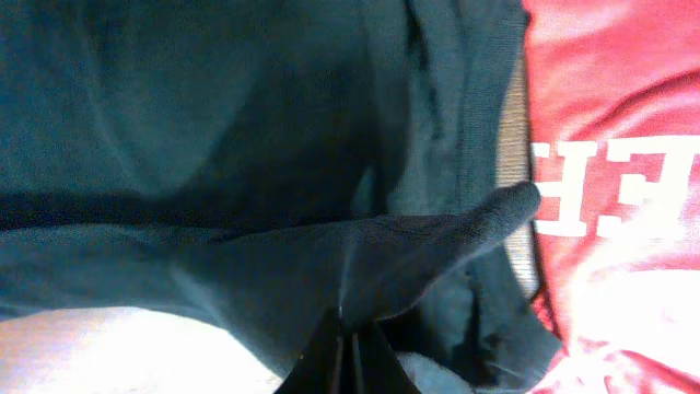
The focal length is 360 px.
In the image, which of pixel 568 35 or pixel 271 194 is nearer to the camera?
pixel 568 35

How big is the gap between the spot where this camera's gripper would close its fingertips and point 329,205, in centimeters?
14.3

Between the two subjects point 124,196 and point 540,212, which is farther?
point 124,196

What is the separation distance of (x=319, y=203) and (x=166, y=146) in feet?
0.387

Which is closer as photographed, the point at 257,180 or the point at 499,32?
the point at 499,32

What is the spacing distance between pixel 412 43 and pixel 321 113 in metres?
0.069

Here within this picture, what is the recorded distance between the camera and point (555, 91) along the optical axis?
0.186 m

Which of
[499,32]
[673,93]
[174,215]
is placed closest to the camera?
[673,93]

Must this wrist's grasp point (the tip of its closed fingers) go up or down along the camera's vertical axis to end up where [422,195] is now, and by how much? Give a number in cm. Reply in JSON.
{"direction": "up", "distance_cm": 3.5}

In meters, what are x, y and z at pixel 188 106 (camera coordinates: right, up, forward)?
(-0.108, 0.061, 0.242)

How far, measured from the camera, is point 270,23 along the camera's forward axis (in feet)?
0.731

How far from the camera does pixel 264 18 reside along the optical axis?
8.77 inches

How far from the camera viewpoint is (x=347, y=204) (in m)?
0.231

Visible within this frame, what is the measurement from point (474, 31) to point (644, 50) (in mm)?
79

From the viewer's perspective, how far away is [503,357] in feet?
0.699

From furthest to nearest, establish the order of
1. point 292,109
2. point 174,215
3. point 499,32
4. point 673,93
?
point 174,215, point 292,109, point 499,32, point 673,93

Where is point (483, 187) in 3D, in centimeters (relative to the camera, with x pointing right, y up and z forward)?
(8.0, 0.5, 20.7)

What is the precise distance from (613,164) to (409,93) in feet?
0.366

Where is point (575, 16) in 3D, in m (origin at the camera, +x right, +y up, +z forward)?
(0.115, 0.090, 0.176)

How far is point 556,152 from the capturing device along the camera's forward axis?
0.191 meters

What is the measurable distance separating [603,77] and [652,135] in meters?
0.036

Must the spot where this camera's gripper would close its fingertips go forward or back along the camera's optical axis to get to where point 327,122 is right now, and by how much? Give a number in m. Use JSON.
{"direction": "forward", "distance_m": 0.132}

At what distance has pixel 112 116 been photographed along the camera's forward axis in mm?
254

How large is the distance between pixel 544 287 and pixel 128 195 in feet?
0.958

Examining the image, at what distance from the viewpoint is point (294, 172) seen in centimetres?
23.6

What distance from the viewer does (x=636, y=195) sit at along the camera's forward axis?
0.174 metres

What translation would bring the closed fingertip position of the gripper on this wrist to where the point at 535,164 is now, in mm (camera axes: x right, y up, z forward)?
(106, 53, 103)
